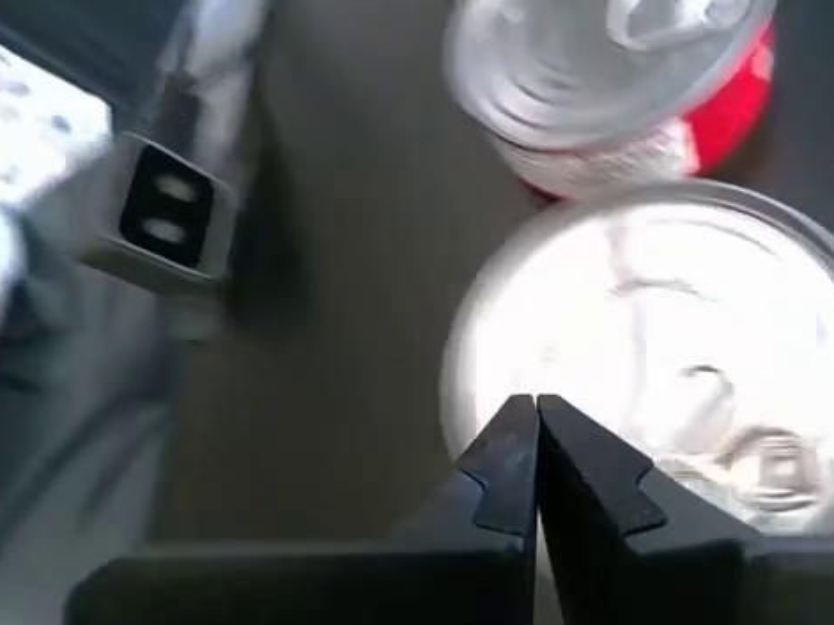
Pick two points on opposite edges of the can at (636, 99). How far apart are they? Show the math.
True size ≈ 8.2 cm
Edge pixels: (457, 99), (767, 99)
Apparent size = 767 - 457 = 310 px
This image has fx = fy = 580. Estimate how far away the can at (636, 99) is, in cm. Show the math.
Depth = focal length * true size / apparent size = 580 * 8.2 / 310 = 15.3 cm
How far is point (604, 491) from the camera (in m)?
0.068
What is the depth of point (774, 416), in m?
0.122
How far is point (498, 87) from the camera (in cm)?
15.6
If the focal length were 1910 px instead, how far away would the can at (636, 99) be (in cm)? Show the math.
Depth = focal length * true size / apparent size = 1910 * 8.2 / 310 = 50.5 cm
